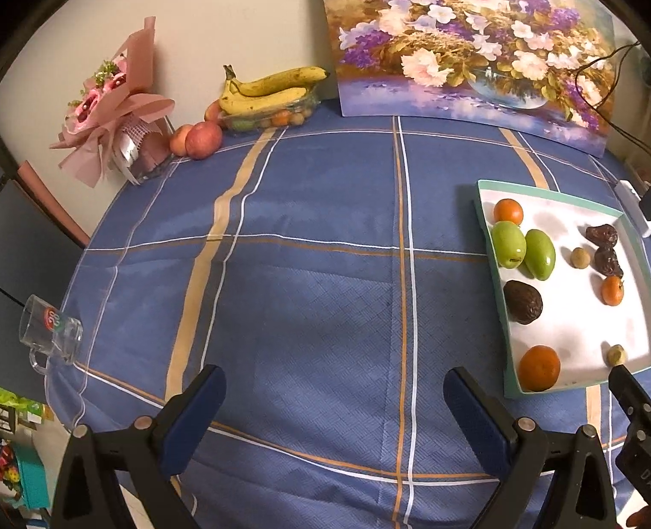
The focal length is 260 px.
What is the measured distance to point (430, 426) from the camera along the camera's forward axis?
0.16 metres

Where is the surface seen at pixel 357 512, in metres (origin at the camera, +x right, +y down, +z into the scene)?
(0.023, 0.183, 0.129)

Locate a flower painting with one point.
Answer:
[473, 53]

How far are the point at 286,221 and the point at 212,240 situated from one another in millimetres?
98

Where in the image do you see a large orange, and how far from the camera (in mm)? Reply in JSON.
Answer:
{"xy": [538, 368], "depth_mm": 140}

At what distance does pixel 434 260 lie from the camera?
0.24 meters

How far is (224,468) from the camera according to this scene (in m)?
0.16

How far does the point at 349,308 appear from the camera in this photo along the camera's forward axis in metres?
0.23

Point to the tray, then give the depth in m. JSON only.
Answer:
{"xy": [494, 261], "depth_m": 0.202}

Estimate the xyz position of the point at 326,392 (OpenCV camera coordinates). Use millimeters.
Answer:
(0, 102, 192)

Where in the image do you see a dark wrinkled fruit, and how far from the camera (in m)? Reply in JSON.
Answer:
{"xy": [523, 302], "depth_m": 0.173}

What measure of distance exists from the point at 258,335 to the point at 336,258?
10.5 cm

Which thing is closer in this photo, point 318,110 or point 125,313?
point 125,313

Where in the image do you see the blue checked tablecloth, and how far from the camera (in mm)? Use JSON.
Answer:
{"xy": [311, 288], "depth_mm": 245}

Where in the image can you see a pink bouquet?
(110, 104)

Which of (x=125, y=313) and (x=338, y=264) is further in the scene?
(x=125, y=313)

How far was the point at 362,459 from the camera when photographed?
0.16 m

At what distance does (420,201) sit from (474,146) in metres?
0.16

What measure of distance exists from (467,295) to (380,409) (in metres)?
0.13

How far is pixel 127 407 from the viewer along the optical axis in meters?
0.20

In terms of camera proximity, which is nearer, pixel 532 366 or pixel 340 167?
pixel 532 366

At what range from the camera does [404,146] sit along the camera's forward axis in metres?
0.33

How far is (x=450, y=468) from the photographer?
138mm
